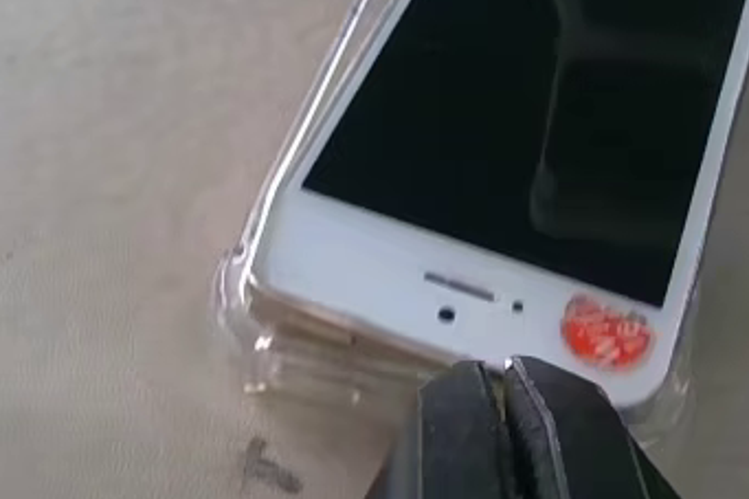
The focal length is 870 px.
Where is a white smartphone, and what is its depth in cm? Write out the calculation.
Pixel: (497, 194)
Edges: (368, 50), (724, 149)
Span in the image = sqrt((724 - 368)^2 + (149 - 50)^2) = 370 px
True span ≈ 5.6 cm
Distance from the camera = focal length * true span / span in the image = 870 * 5.6 / 370 = 13.2 cm
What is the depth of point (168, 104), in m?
0.136
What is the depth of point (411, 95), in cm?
13.0
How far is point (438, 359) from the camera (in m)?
0.108
